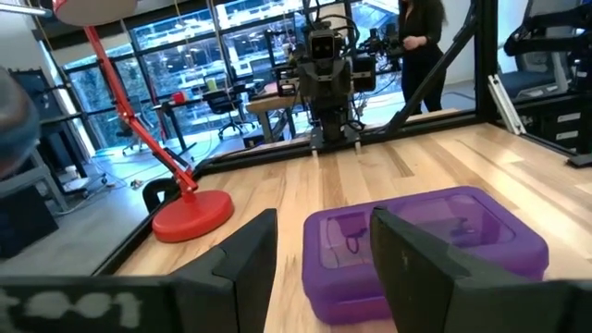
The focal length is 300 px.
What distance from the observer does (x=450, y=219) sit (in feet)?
1.05

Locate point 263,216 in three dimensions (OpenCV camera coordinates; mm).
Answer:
(-11, 15, 97)

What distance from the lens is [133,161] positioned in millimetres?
4106

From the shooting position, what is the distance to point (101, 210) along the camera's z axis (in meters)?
3.04

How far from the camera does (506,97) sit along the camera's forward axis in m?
0.64

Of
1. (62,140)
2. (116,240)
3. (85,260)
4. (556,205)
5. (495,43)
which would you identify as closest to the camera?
(556,205)

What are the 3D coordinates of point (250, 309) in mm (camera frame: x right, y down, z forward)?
(-11, 32, 68)

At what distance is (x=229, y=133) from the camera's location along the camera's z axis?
3.97 m

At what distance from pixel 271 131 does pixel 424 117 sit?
1432 mm

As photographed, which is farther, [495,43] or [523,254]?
[495,43]

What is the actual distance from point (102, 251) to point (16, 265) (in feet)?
2.50

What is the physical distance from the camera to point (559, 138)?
0.71 metres

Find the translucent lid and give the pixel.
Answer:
[416,222]

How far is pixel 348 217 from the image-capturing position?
1.176 ft

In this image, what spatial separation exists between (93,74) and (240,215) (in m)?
4.69

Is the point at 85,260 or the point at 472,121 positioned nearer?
the point at 472,121

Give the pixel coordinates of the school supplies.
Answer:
(351,240)

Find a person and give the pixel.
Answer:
(421, 42)

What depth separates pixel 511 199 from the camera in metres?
0.41

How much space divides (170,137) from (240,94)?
117.5cm
